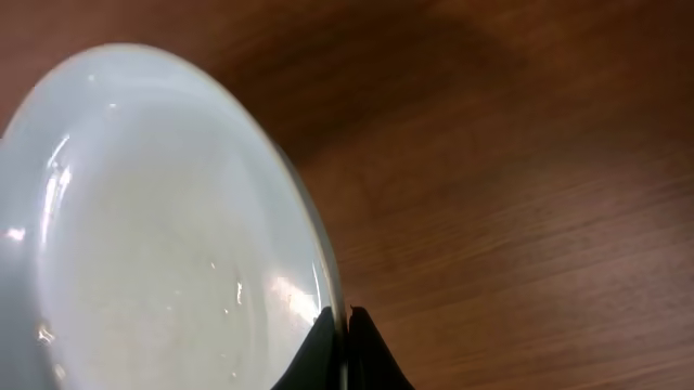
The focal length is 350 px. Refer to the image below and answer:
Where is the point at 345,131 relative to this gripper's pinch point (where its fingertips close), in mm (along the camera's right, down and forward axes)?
(1, -70, 106)

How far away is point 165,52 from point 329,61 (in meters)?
0.093

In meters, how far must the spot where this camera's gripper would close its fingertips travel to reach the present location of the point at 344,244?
0.127

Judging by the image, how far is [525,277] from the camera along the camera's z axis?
8.54 inches

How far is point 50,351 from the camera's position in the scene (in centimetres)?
15.1

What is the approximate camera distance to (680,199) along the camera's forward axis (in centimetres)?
19.6

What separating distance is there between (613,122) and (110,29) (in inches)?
11.11

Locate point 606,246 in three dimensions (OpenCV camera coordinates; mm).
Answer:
(156, 31, 207)

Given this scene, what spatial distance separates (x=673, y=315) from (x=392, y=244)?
180 mm

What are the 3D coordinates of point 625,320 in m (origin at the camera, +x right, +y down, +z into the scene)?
(0.177, 0.080, 0.219)

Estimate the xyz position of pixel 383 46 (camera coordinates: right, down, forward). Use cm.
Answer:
(2.1, -7.8, 18.6)

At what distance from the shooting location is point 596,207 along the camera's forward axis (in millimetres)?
201

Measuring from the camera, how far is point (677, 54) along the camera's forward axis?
17.6 centimetres

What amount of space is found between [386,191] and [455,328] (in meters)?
0.106

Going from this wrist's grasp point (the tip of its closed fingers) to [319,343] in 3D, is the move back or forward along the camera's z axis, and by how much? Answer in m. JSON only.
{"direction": "back", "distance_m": 0.024}

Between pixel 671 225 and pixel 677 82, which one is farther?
pixel 671 225

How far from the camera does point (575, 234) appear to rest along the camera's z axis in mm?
206

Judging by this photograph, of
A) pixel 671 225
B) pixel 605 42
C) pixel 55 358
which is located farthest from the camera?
pixel 671 225

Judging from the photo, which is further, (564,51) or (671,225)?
(671,225)

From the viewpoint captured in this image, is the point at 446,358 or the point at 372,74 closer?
the point at 372,74

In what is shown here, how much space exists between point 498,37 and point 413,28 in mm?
44

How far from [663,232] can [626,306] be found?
2.00 inches

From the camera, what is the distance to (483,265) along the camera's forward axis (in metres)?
0.217

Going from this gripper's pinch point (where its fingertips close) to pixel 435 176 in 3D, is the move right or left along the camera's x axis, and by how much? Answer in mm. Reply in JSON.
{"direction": "right", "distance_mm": 53}

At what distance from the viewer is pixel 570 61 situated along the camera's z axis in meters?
0.181

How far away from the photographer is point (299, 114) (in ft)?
0.656

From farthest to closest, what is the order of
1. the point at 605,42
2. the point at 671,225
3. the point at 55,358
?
the point at 671,225 → the point at 605,42 → the point at 55,358
